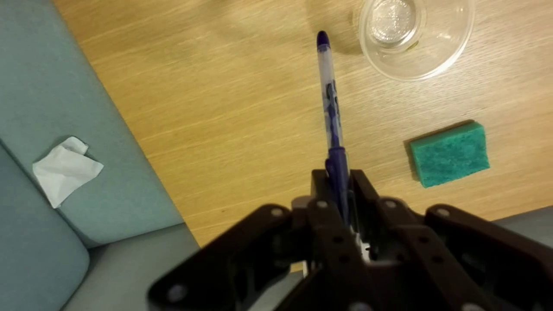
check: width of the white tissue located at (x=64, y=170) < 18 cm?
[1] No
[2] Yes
2
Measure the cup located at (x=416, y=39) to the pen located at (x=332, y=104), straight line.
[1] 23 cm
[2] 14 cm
1
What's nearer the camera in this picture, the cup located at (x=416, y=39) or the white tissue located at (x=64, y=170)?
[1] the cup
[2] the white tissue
1
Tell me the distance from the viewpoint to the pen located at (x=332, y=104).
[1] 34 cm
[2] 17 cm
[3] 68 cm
2
